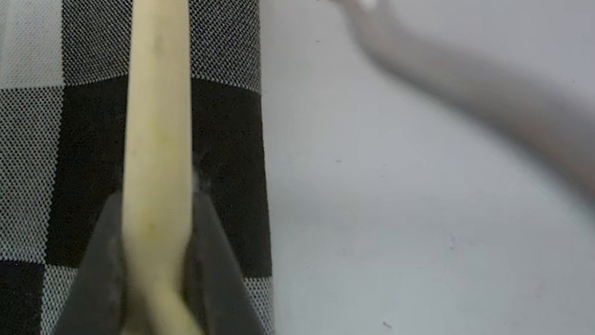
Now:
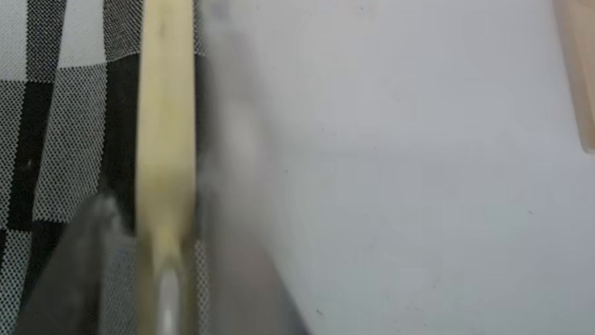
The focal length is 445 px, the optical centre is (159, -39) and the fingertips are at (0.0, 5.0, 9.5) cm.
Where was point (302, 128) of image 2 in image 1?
[358, 112]
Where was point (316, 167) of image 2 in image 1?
[385, 159]
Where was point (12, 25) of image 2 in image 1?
[33, 29]
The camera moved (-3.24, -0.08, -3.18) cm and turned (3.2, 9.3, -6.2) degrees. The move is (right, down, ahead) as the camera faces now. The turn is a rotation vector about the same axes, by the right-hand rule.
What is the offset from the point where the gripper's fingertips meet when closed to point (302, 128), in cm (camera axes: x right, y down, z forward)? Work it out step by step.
In image 1: (358, 112)
Lens distortion: small
Corrected for the turn = (358, 112) rotated by (-3.2, -9.3, 6.2) degrees = (262, 148)
Parallax in x = 262 - 302 = -40 px
Pixels from centre = 262 - 159 = 103 px
Depth = (focal length × move right - pixels from centre × move ahead) / parallax = (445 × (-3.24) - 103 × (-3.18)) / (-40) = (-1441.8 - (-327.54)) / (-40) = -1114.26 / (-40) = 27.9 cm
Right of the camera ≈ 8.9 cm
Down from the camera ≈ 9.8 cm
Offset = (right, down, depth) - fingertips = (8.9, 9.8, 27.9) - (0.0, 5.0, 9.5) = (8.9, 4.8, 18.4) cm
If I closed now, would that point be between the fingertips? no
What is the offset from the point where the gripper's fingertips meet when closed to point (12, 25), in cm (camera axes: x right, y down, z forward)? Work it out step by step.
In image 1: (33, 29)
Lens distortion: small
Corrected for the turn = (33, 29) rotated by (-3.2, -9.3, 6.2) degrees = (-60, 41)
Parallax in x = -60 - 12 = -72 px
Pixels from centre = -60 - 159 = -219 px
Depth = (focal length × move right - pixels from centre × move ahead) / parallax = (445 × (-3.24) - (-219) × (-3.18)) / (-72) = (-1441.8 - 696.42) / (-72) = -2138.22 / (-72) = 29.7 cm
Right of the camera ≈ -9.8 cm
Down from the camera ≈ 4.0 cm
Offset = (right, down, depth) - fingertips = (-9.8, 4.0, 29.7) - (0.0, 5.0, 9.5) = (-9.8, -1.0, 20.2) cm
If I closed now, would that point be between the fingertips? no
